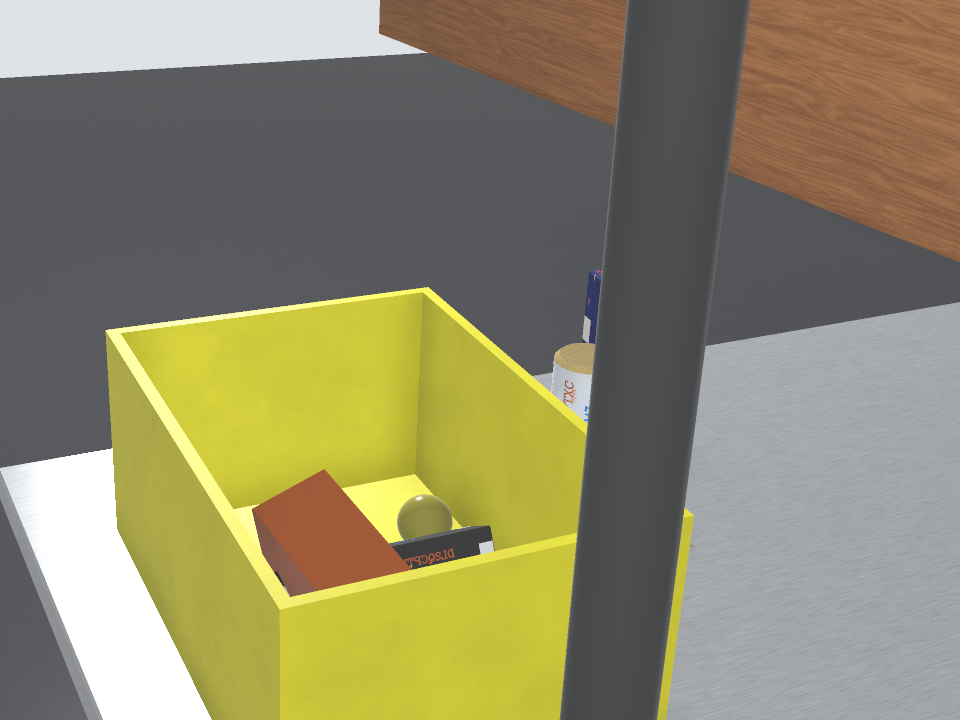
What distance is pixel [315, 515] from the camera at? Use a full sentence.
The range from the camera to pixel [315, 515] is 0.90 meters.
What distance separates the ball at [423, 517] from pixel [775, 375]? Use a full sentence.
A straight line from the ball at [423, 517] to pixel [775, 375] would be 0.51 meters long.
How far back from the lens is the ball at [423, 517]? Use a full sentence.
The estimated depth of the ball at [423, 517] from the camera is 1.10 meters.
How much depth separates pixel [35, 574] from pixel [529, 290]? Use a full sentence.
The depth of pixel [529, 290] exceeds that of pixel [35, 574] by 2.61 meters.
